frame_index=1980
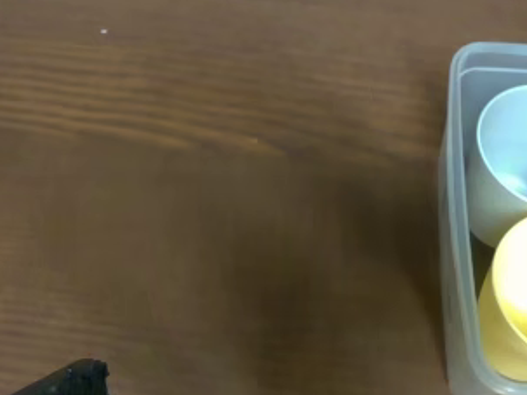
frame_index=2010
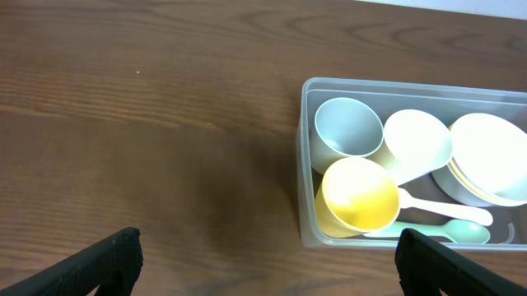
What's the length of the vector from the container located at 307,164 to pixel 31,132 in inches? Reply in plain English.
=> Around 14.3 inches.
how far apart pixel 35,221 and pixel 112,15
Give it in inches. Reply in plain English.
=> Around 14.2 inches.
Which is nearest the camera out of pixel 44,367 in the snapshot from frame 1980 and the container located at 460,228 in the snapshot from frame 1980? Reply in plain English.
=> The container located at 460,228 in the snapshot from frame 1980 is closest.
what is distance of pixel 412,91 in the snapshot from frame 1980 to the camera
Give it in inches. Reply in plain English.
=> 15.7 inches or so.
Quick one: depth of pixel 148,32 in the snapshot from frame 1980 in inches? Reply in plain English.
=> Depth: 17.3 inches.
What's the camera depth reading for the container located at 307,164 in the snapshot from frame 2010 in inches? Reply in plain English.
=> Somewhere near 10.0 inches.
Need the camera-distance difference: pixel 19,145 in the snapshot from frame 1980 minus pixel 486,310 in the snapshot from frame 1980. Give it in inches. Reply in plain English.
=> It's 6.2 inches farther away.
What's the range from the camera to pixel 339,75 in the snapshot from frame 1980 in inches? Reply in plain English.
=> Roughly 16.1 inches.
